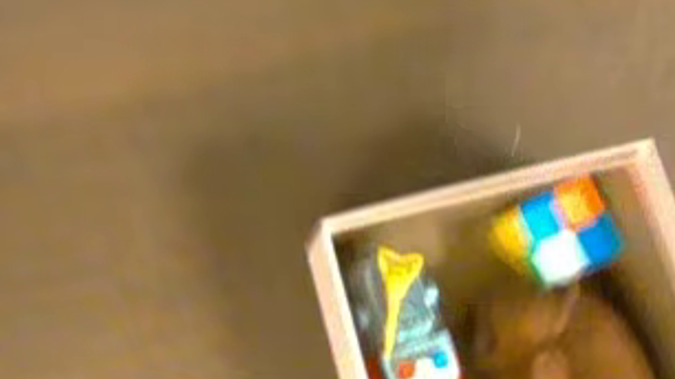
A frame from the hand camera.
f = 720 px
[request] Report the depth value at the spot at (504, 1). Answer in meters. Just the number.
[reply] 0.55
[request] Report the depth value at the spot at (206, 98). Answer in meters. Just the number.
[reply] 0.51
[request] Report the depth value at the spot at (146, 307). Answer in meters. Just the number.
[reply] 0.47
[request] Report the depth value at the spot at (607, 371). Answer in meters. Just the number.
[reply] 0.41
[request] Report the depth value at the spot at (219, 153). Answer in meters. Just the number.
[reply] 0.50
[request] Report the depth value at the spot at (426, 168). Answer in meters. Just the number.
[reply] 0.51
